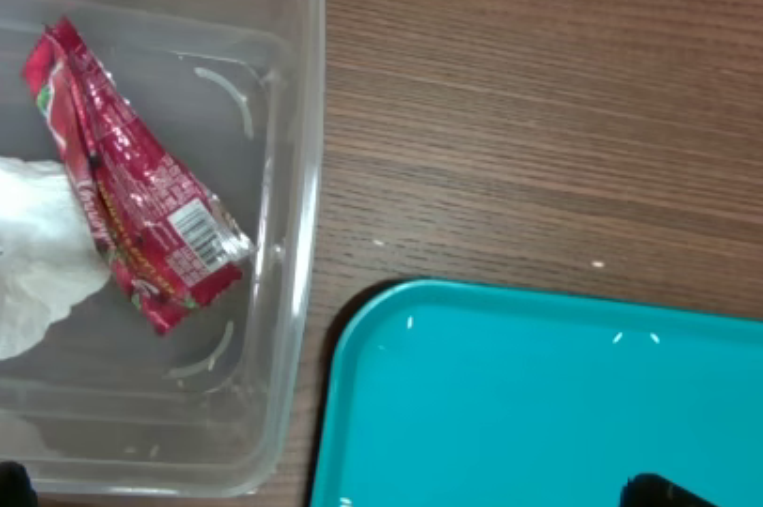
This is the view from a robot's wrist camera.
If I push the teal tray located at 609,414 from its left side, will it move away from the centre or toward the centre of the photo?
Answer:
away from the centre
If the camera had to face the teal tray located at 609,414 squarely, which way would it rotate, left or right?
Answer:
right
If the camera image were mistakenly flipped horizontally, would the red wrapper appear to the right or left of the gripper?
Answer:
right
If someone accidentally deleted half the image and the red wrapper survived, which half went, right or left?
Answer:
right
